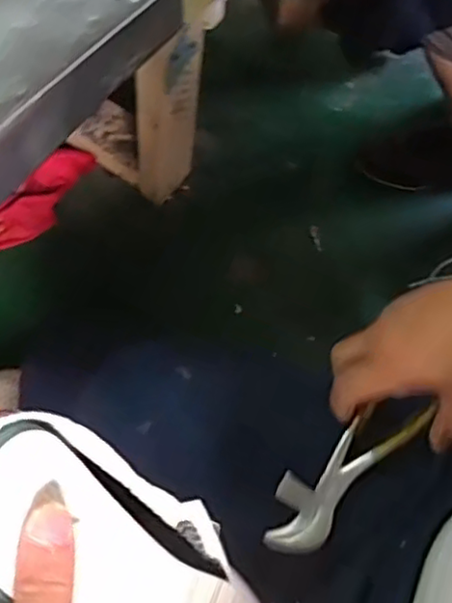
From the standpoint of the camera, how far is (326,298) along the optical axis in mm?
1131

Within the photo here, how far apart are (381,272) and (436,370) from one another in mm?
745

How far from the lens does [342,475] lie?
48.3 centimetres

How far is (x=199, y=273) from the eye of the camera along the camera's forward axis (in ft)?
3.74

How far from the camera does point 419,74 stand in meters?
1.35

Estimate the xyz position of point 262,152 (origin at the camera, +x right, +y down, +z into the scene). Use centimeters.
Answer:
(7.3, -29.6, 125.7)

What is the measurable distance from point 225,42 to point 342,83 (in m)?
0.27

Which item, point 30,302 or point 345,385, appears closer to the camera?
point 345,385

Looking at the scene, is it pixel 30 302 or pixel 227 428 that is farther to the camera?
pixel 30 302

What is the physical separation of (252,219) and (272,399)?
2.311 ft

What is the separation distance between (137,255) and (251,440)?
0.68 metres

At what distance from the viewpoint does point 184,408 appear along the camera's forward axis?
0.53m

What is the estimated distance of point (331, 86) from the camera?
1.31 m

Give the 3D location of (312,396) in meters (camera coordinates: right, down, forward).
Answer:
(0.063, 0.066, 0.498)

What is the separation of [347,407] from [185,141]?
2.110 feet

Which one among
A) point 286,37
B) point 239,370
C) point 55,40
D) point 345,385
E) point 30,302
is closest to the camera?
point 55,40

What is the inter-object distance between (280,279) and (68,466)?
0.85 meters

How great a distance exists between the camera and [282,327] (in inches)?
44.25

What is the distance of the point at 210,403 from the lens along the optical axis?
52.3 centimetres

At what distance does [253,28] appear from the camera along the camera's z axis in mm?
1302

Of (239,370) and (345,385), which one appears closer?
(345,385)

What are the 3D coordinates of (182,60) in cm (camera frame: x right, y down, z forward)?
(-5.9, -32.6, 83.3)

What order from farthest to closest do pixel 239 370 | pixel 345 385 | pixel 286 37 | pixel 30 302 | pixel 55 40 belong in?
pixel 286 37 > pixel 30 302 > pixel 239 370 > pixel 345 385 > pixel 55 40
